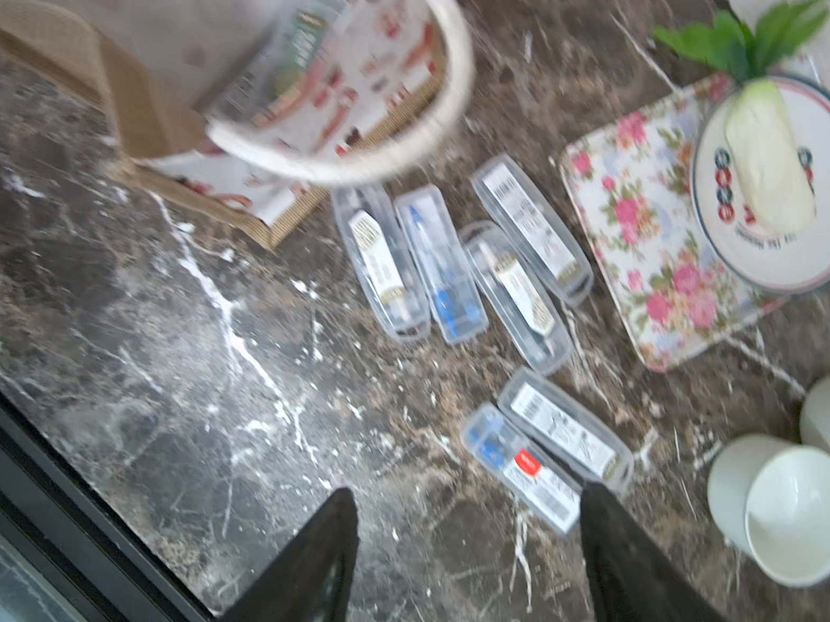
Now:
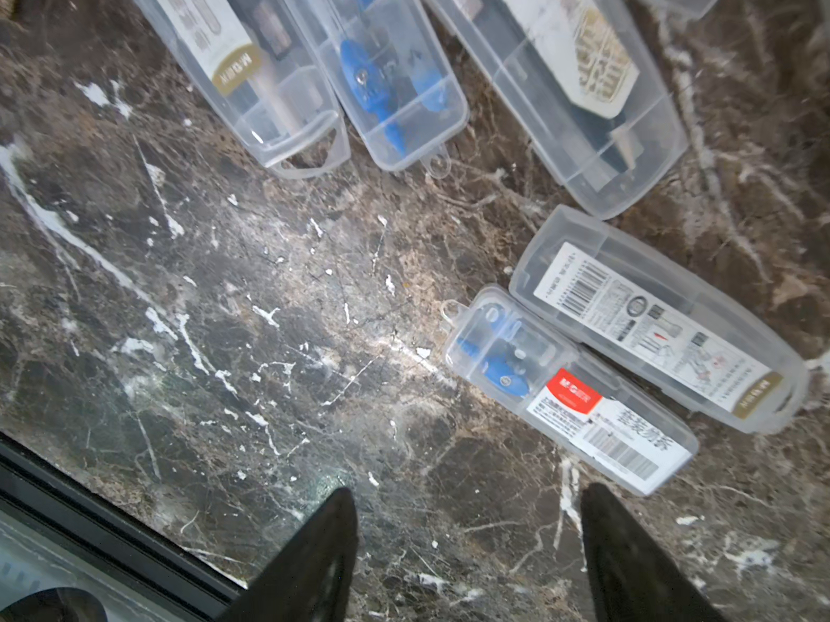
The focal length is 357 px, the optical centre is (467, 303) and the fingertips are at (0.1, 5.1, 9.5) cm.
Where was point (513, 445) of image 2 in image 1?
[490, 506]
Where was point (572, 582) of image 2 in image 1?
[520, 621]
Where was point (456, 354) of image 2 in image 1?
[467, 439]
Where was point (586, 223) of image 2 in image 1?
[534, 375]
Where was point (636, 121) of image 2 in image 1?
[554, 336]
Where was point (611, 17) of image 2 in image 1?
[544, 300]
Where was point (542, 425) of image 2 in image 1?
[511, 484]
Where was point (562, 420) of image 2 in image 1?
[521, 480]
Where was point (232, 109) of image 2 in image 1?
[381, 307]
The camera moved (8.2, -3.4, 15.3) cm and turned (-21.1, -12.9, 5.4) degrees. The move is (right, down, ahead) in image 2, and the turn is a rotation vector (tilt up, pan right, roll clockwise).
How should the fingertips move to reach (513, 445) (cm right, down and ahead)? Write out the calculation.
Match in image 1: (490, 506)
Lens distortion: small, but non-square pixels can throw off triangulation
Estimated depth ≈ 19.6 cm
Right of the camera ≈ 2.5 cm
Down from the camera ≈ 7.3 cm
From the fingertips = (right, down, depth) − fingertips = (2.5, 7.3, 19.6) − (0.1, 5.1, 9.5) = (2.4, 2.2, 10.1) cm
Between the fingers? no
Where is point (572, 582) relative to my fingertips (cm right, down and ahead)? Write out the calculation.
Match in image 1: (520, 621)
Lens distortion: small
With the camera's turn undone = (520, 621) rotated by (21.1, 12.9, -5.4) degrees = (607, 440)
Shift in y = 440 − 582 = -142 px
Pixels from centre = 440 − 303 = 137 px
Depth = (focal length × move down − pixels from centre × move ahead) / shift = (357 × (-3.4) − 137 × 15.3) / (-142) = (-1213.8 − 2096.1) / (-142) = -3309.9 / (-142) = 23.3 cm
Right of the camera ≈ 6.8 cm
Down from the camera ≈ 17.0 cm
From the fingertips = (right, down, depth) − fingertips = (6.8, 17.0, 23.3) − (0.1, 5.1, 9.5) = (6.7, 11.9, 13.8) cm
Between the fingers? no
